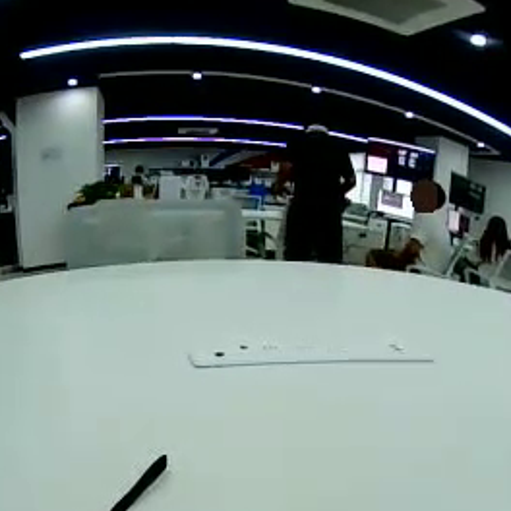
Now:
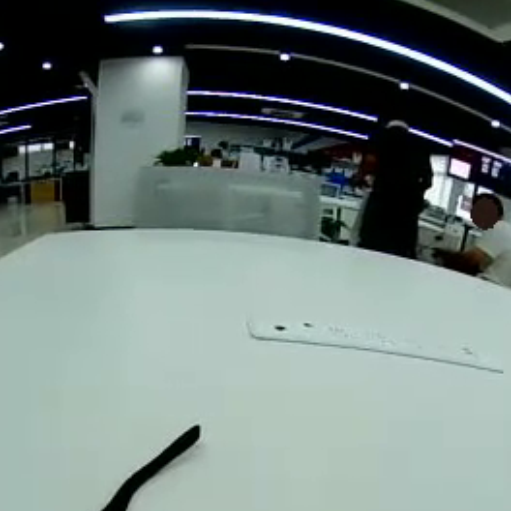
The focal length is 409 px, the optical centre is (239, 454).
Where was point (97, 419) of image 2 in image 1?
[70, 462]
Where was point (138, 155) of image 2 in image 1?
[60, 192]
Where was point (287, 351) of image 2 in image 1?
[229, 375]
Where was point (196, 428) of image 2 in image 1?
[163, 458]
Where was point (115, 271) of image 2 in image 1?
[57, 317]
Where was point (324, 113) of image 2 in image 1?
[239, 126]
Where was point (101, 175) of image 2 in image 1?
[26, 215]
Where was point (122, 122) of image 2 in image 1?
[43, 160]
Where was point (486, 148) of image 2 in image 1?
[401, 140]
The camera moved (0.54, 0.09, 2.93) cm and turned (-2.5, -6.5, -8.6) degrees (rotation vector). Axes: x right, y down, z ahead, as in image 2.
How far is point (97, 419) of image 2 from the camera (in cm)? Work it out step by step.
Same point in image 1: (70, 462)
Lens distortion: too large to triangulate
Depth by eye ~ 25.4 cm
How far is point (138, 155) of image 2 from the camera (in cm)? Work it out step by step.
Same point in image 1: (60, 192)
Lens distortion: too large to triangulate
Depth by eye ~ 371.1 cm
